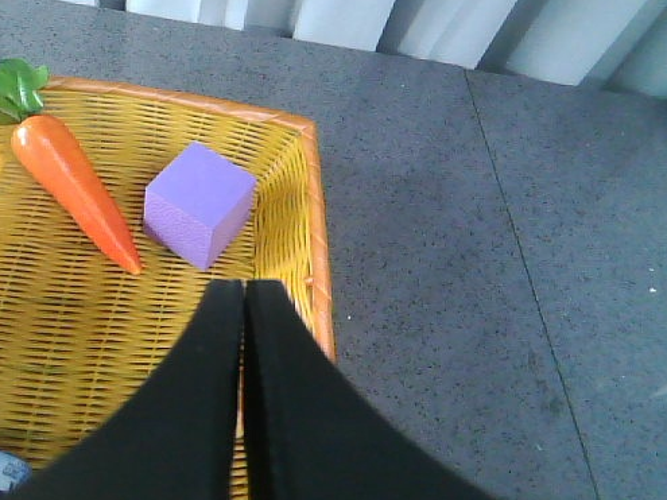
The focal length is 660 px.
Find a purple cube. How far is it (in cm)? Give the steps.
Position in the image: (201, 196)
Edge pixels: (168, 246), (227, 159)
Apparent size = √((227 − 168)² + (246 − 159)²) = 105 px
Actual size ≈ 7.9 cm
Depth = focal length × actual size ÷ apparent size = 660 × 7.9 ÷ 105 = 49.7 cm
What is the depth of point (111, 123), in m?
0.538
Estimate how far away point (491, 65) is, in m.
0.782
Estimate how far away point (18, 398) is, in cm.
42.3
